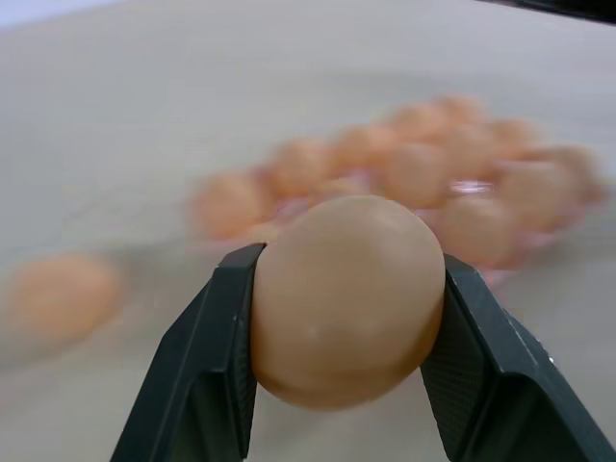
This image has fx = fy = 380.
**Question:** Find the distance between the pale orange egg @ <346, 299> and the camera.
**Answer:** About 6.7 cm.

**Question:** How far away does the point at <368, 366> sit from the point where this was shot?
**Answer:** About 6.7 cm.

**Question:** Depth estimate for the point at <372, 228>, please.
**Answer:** About 7.3 cm.

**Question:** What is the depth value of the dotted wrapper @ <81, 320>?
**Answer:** Dotted wrapper not found.

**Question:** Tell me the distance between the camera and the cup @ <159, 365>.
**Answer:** Not found.

